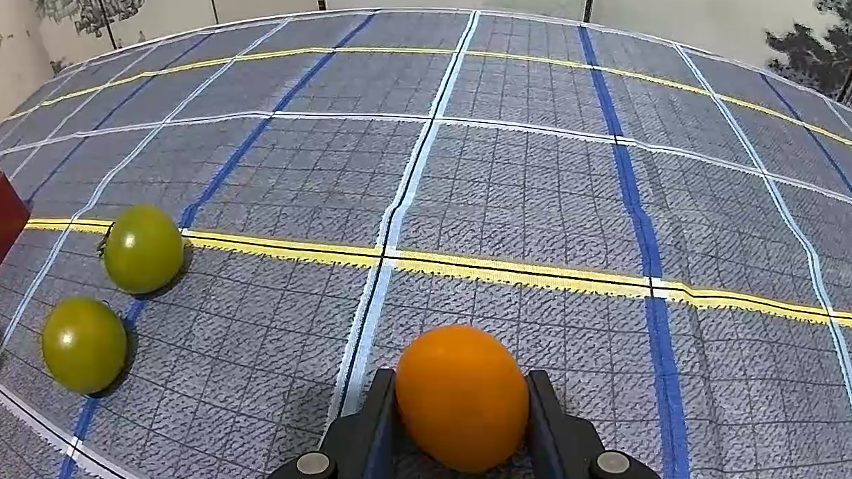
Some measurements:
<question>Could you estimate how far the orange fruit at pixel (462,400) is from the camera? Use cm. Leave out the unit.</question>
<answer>9.8</answer>
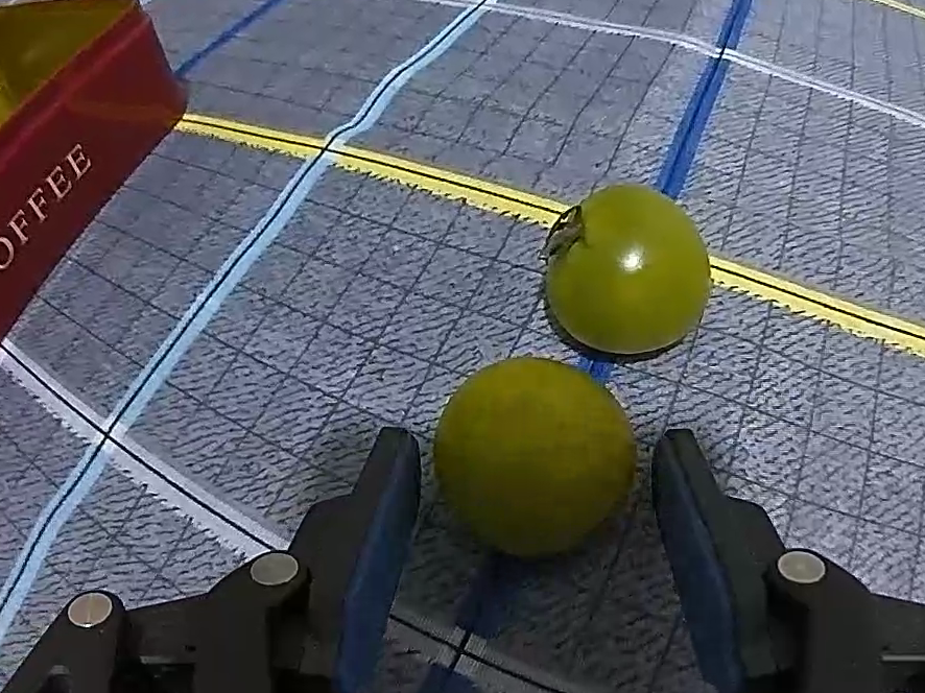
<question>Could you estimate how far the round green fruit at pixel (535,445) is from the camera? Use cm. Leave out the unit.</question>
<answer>10.1</answer>
